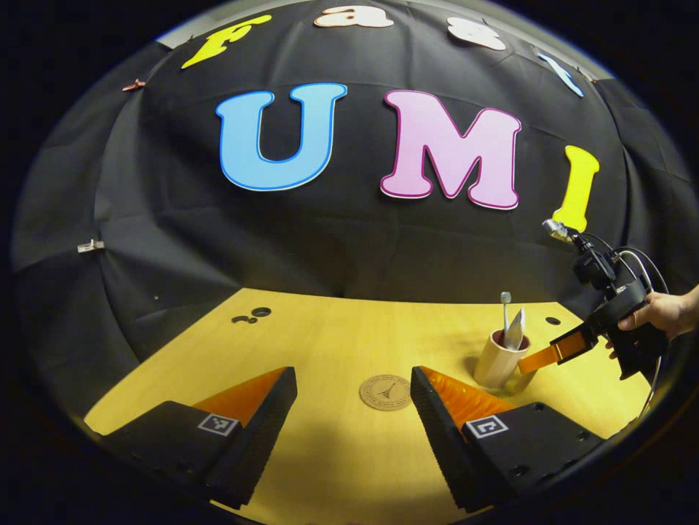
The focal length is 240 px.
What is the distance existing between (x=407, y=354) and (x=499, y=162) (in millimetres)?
545

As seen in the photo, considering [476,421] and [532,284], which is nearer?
[476,421]

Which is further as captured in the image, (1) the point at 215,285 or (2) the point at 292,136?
(1) the point at 215,285

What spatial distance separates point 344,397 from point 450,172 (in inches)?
21.73

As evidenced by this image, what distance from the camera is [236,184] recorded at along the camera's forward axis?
0.484 m

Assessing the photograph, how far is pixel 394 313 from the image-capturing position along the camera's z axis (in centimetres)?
56.4

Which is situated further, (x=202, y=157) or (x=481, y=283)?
(x=481, y=283)

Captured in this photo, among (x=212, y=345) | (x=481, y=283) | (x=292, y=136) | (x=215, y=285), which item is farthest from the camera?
(x=215, y=285)

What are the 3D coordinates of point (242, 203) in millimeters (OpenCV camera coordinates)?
(-269, -171, 528)

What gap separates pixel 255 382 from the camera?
0.114 meters

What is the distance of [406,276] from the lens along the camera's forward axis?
59.6cm

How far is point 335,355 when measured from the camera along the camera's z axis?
1.335 feet

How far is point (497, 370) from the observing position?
10.78 inches

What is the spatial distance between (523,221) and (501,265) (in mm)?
156

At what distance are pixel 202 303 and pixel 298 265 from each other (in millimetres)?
367

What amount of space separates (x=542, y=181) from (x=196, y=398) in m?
0.933

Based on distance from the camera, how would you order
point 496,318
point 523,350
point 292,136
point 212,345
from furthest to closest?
point 496,318
point 292,136
point 212,345
point 523,350

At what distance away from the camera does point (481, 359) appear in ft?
1.047

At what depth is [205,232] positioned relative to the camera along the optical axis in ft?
1.859

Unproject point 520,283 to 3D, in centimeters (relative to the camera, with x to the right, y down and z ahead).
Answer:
(51.4, 6.8, 56.5)

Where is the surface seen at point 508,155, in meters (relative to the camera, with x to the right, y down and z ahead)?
(0.392, -0.306, 0.423)

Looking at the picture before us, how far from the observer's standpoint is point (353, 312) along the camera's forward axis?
571 mm

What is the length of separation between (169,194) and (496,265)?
0.961 meters
